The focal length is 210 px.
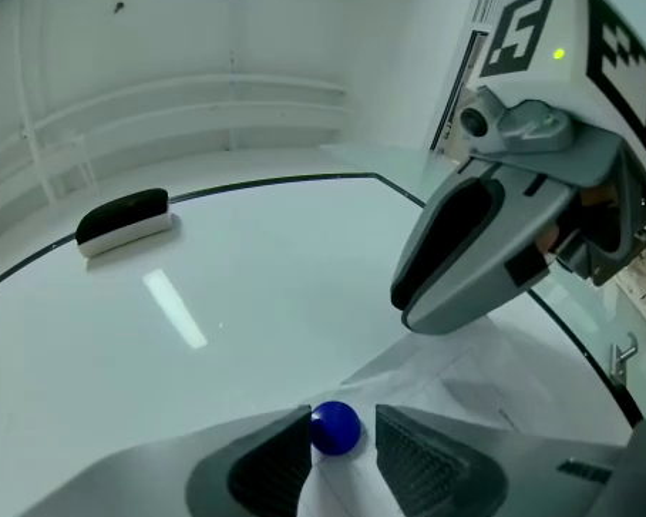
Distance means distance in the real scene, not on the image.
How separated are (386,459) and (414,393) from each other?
2.11 inches

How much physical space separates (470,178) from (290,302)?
14.8 cm

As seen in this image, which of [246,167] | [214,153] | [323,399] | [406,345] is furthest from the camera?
[214,153]

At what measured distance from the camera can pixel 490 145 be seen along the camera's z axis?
0.300ft

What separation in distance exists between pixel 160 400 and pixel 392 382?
0.15m

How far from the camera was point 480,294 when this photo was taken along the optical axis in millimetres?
73

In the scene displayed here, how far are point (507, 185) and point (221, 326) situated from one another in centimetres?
18.4

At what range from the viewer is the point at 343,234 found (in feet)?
0.81

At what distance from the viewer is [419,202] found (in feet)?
1.18

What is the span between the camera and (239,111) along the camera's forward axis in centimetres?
164.1

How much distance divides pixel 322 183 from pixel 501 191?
0.31 meters

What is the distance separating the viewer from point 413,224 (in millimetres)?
294

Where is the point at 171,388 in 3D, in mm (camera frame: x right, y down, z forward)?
(-95, 74, 102)

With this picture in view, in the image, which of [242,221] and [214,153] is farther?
[214,153]

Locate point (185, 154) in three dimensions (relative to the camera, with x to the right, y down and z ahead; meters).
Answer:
(-1.165, -0.916, 1.659)

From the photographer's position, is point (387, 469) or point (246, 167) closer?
point (387, 469)

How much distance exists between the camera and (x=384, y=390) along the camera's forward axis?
0.12 m

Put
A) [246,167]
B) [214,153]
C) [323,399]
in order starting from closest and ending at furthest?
[323,399], [246,167], [214,153]

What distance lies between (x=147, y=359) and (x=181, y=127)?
2039mm

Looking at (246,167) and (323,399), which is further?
(246,167)

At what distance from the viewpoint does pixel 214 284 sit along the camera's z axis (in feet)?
0.55

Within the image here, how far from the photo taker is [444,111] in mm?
1234

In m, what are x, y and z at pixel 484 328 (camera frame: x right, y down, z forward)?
(0.153, 0.061, 0.162)
